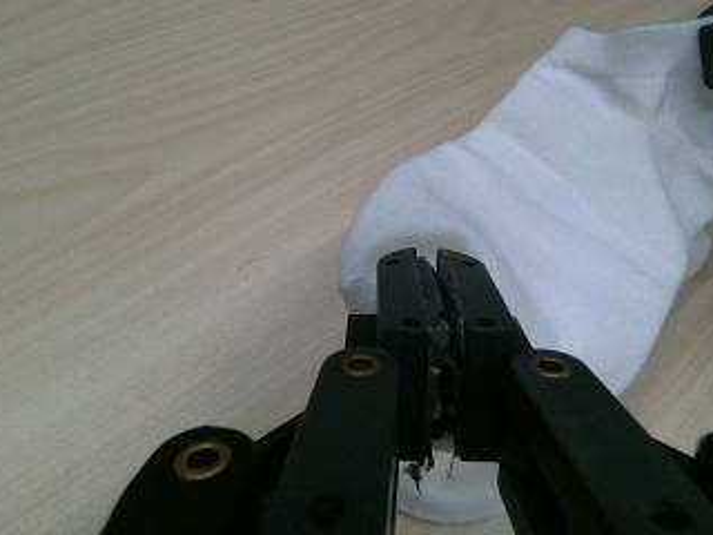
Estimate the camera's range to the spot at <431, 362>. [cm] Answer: 7.9 centimeters.
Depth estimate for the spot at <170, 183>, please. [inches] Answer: Roughly 7.6 inches from the viewpoint.
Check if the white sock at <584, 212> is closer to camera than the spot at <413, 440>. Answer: No
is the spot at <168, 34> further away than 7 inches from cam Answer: Yes
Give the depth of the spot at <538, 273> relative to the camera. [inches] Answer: Its depth is about 4.6 inches.
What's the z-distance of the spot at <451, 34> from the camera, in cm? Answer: Roughly 27.8 centimeters.
